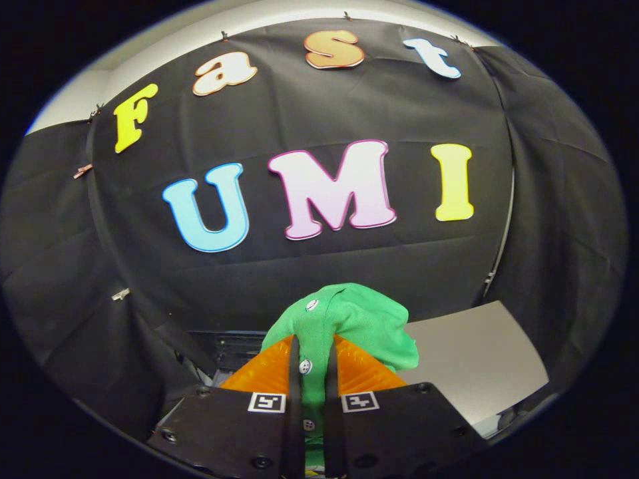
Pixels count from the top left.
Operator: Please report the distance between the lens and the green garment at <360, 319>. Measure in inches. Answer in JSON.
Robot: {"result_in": 5.4}
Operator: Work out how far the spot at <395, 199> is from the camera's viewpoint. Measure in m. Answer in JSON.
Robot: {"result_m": 0.635}
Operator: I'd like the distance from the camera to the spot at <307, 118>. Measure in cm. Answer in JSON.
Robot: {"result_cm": 54.8}
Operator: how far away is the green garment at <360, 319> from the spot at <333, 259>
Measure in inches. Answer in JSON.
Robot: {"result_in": 22.8}
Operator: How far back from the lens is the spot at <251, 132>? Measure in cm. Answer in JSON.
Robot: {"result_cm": 56.2}
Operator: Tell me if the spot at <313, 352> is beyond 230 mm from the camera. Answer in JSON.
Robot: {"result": false}
